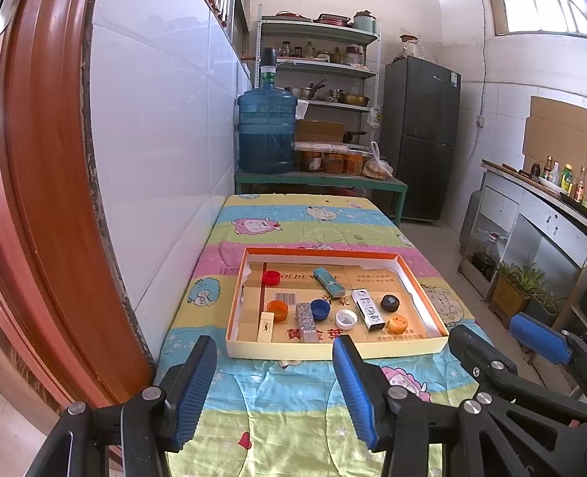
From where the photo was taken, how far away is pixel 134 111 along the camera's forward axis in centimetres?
23.0

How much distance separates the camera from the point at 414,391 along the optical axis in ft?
0.855

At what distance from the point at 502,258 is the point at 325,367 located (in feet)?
4.675

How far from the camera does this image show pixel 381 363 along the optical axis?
0.299m

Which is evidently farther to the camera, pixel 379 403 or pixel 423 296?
pixel 423 296

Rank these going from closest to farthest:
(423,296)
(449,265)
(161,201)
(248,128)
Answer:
(161,201)
(423,296)
(248,128)
(449,265)

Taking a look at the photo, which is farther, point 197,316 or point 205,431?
point 197,316

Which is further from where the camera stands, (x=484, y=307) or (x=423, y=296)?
(x=484, y=307)

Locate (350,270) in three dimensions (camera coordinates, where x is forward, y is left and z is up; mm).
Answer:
(494, -108, -59)

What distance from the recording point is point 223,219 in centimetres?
68.7

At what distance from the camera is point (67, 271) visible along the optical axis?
0.147 meters

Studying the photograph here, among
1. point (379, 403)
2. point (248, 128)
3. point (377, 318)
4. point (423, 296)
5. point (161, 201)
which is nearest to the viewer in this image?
point (379, 403)

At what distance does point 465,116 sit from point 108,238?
2.684m

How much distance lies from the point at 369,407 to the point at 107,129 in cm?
27.3

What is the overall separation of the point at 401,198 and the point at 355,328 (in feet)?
3.380

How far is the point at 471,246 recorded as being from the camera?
146.4 centimetres

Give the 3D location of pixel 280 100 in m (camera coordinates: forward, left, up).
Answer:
(1.036, 0.046, 0.598)

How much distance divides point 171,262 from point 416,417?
0.380m

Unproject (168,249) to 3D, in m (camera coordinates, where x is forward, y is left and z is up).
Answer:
(0.360, 0.183, -0.012)

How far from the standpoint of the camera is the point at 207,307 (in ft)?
1.229

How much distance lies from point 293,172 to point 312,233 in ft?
2.049

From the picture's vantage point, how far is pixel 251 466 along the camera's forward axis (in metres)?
0.175

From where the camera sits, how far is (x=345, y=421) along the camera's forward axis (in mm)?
229
